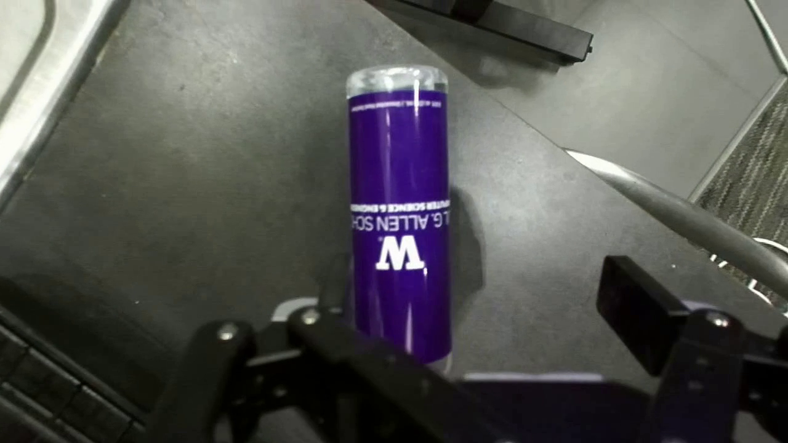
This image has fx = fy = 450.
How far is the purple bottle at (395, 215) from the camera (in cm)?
20.2
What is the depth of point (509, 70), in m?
1.083
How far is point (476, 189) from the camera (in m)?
0.243
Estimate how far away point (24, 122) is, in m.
0.229
